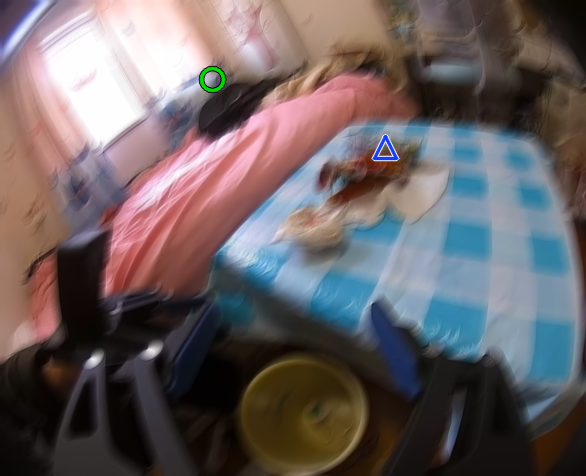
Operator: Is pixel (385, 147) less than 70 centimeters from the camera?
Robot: yes
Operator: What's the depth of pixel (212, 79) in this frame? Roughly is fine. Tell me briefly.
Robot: Roughly 126 centimeters from the viewpoint.
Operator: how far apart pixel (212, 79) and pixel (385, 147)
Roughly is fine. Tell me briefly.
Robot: That's roughly 163 centimeters.
